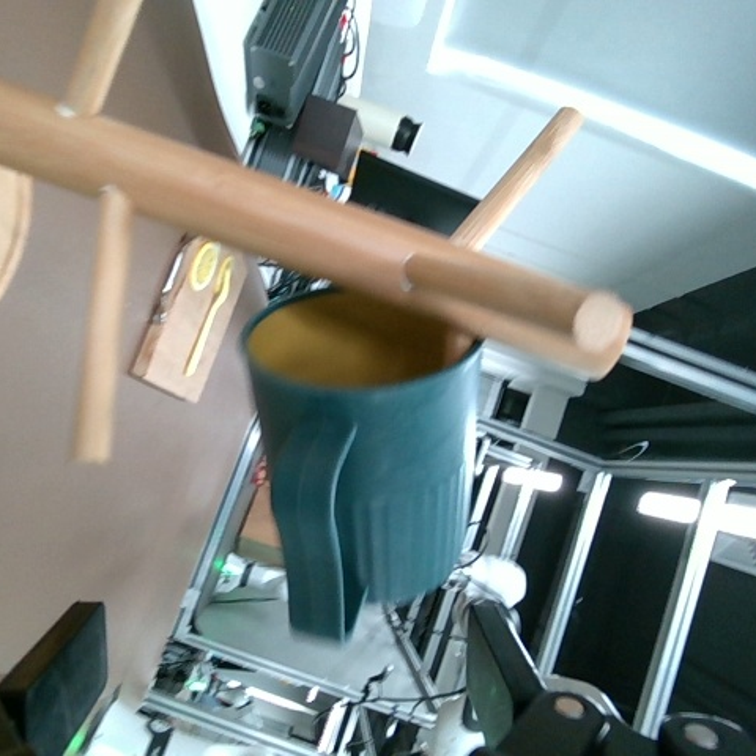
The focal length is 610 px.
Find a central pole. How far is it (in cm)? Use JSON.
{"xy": [216, 183], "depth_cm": 17.4}
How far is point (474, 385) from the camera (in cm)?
18.9
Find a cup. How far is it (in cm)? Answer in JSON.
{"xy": [364, 457], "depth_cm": 17.8}
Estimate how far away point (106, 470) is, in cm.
70.9
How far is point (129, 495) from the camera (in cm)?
85.3
